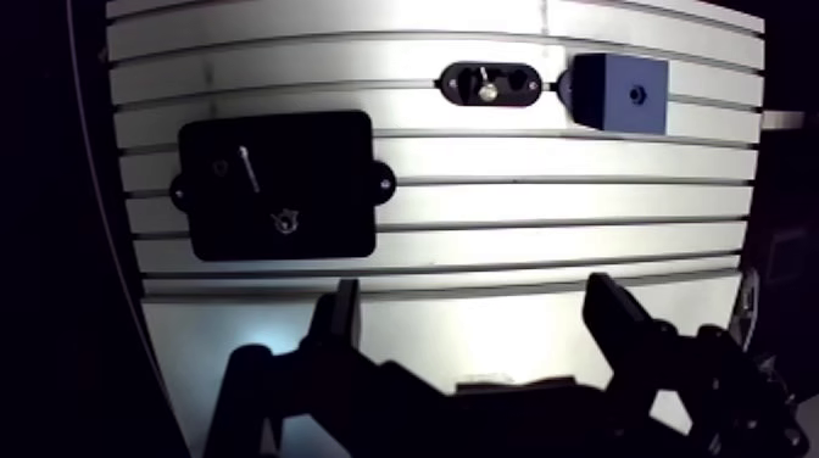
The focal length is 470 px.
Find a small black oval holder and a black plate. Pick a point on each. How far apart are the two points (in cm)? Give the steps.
Small black oval holder: pixel (457, 87), depth: about 43.7 cm
Black plate: pixel (276, 185), depth: about 46.7 cm
Gap in the image plane: about 20.5 cm
Depth gap = 46.7 - 43.7 = 3.0 cm
Distance = sqrt(gap in the image plane^2 + depth gap^2) = sqrt(20.5^2 + 3.0^2) = 20.7 cm
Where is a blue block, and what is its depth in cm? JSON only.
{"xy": [611, 104], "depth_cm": 39.0}
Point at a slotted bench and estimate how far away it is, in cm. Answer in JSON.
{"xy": [488, 233], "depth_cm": 50.2}
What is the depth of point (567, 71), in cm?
43.8
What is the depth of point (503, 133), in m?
0.471
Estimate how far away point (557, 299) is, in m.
0.521
